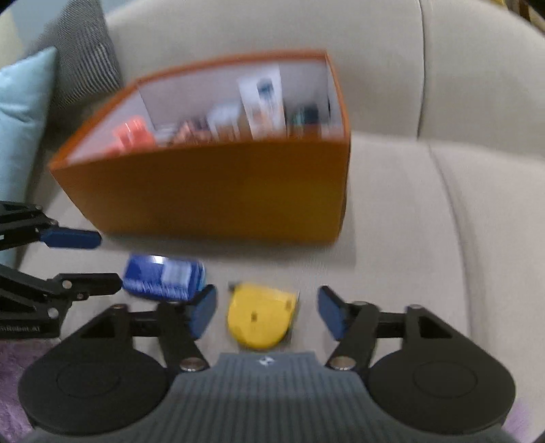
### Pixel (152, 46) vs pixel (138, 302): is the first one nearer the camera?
Nope

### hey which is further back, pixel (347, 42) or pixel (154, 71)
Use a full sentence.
Between pixel (347, 42) and pixel (154, 71), the more distant from the lens is pixel (154, 71).

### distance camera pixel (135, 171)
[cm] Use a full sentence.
From the look of it, pixel (135, 171) is 18.9 cm from the camera.

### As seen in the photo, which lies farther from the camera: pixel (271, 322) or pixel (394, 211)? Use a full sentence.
From the camera's viewpoint, the farther of pixel (271, 322) and pixel (394, 211) is pixel (394, 211).

